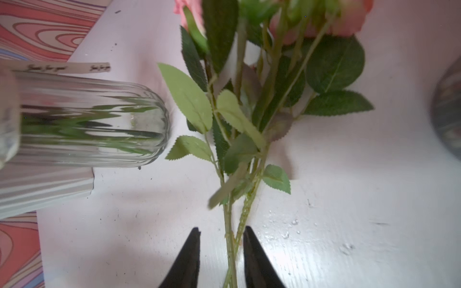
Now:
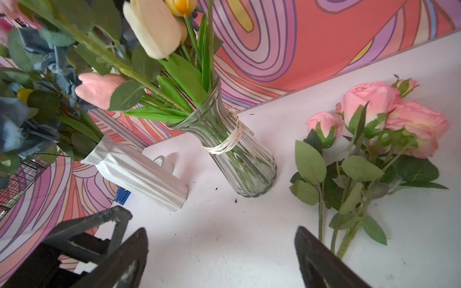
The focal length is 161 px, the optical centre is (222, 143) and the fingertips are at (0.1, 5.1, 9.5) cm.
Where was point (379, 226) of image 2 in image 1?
[283, 171]
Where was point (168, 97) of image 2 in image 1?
out of view
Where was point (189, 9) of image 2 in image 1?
out of view
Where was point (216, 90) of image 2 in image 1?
out of view
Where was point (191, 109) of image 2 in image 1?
out of view
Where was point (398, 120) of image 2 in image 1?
out of view
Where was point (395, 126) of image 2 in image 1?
out of view
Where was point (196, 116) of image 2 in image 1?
out of view
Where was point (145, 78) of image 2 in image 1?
out of view
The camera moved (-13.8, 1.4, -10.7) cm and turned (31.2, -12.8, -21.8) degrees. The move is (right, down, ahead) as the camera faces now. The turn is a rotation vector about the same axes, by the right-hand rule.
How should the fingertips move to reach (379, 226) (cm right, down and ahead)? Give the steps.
Same point in image 1: (283, 171)
Lens distortion: small
Corrected for the turn = (283, 171) rotated by (-31.2, 12.8, 21.8) degrees = (318, 342)
Shift in y = 342 - 226 = 116 px
Pixels from centre = 342 - 143 = 199 px
Depth = (focal length * move down - pixels from centre * move ahead) / shift = (161 * 1.4 - 199 * (-10.7)) / 116 = (225.4 - (-2129.3)) / 116 = 2354.7 / 116 = 20.3 cm
Right of the camera ~ 19.9 cm
Down from the camera ~ 9.8 cm
From the fingertips = (right, down, depth) - fingertips = (19.9, 9.8, 20.3) - (0.1, 5.1, 9.5) = (19.8, 4.7, 10.8) cm
Would closing now pinch that exact spot? no
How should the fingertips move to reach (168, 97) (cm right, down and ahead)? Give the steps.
Same point in image 1: out of view, so can't triangulate
Depth by eye ~ 19.2 cm
Right of the camera ~ -6.5 cm
Down from the camera ~ -5.1 cm
From the fingertips = (right, down, depth) - fingertips = (-6.5, -5.1, 19.2) - (0.1, 5.1, 9.5) = (-6.6, -10.2, 9.7) cm
Would closing now pinch that exact spot? no
